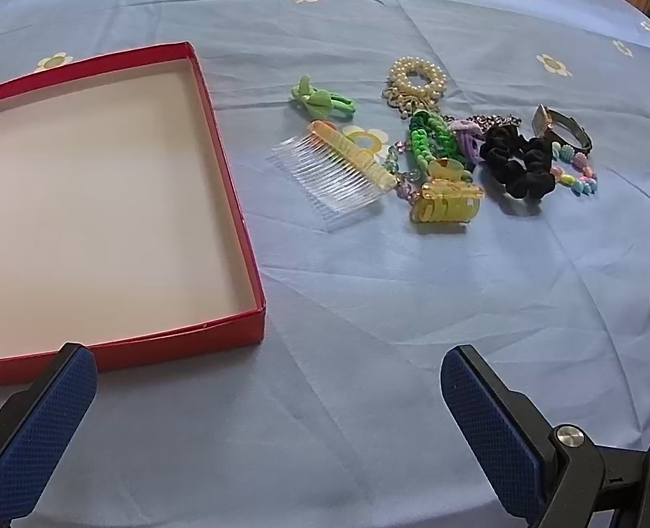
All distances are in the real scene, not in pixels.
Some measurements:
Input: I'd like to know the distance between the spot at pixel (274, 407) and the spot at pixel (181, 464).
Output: ~4.8 centimetres
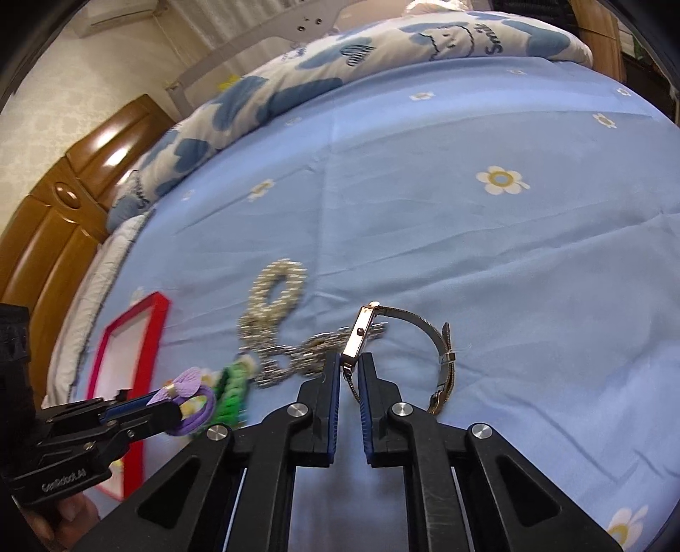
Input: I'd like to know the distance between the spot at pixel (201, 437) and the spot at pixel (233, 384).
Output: ~12.0 centimetres
